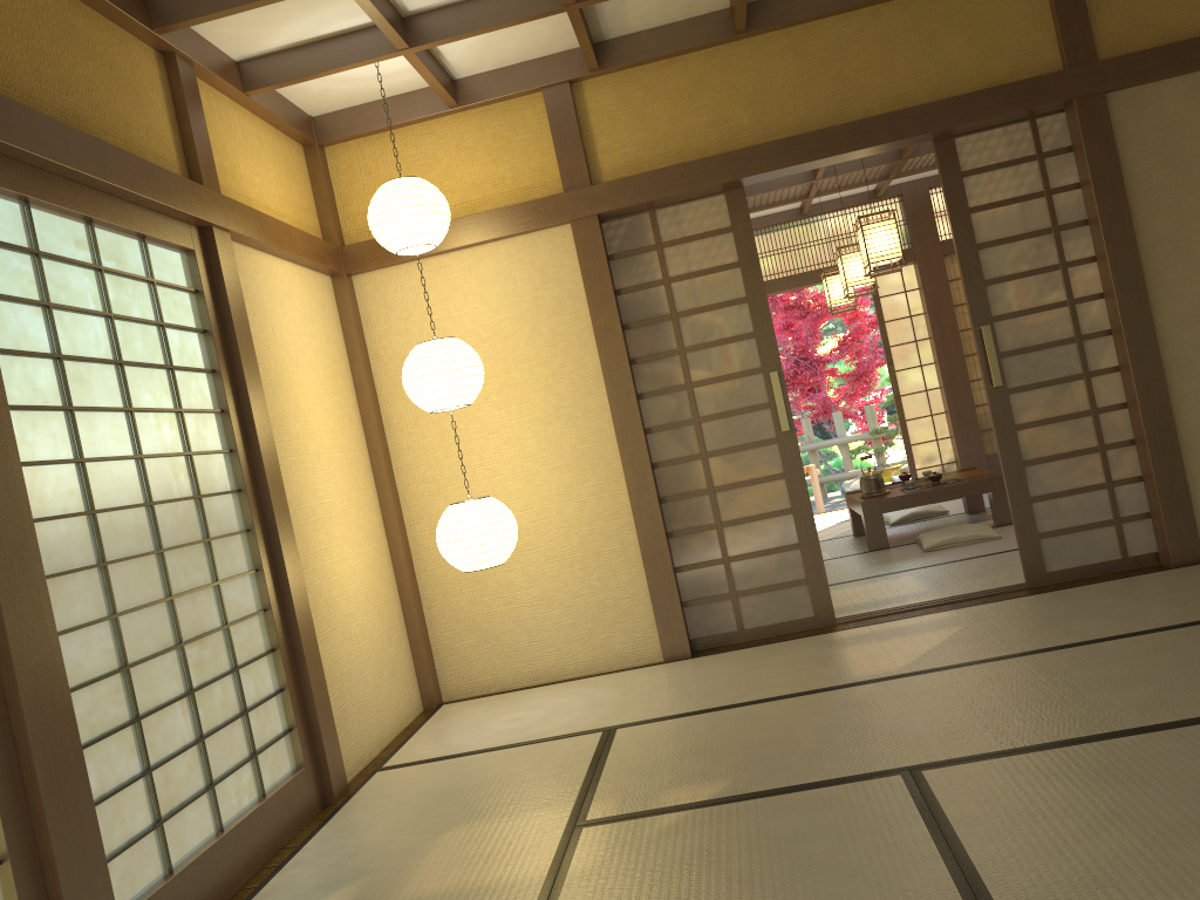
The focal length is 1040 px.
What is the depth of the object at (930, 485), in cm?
736.7
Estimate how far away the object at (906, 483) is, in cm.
793.5
